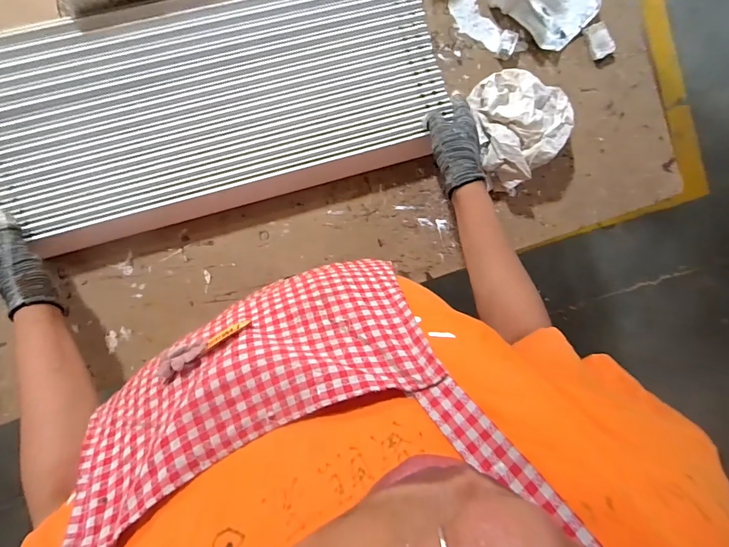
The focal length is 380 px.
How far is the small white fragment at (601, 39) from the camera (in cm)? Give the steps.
Opposite edges: (590, 25), (606, 57)
Physical size ≈ 5.8 cm
Size in the image = √((606 − 590)² + (57 − 25)²) = 36 px
Depth = focal length × physical size / size in the image = 380 × 5.8 / 36 = 61.2 cm
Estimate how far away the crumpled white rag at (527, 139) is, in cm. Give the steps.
Opposite edges: (512, 68), (512, 196)
Physical size ≈ 19.8 cm
Size in the image = 196 − 68 = 128 px
Depth = focal length × physical size / size in the image = 380 × 19.8 / 128 = 58.8 cm
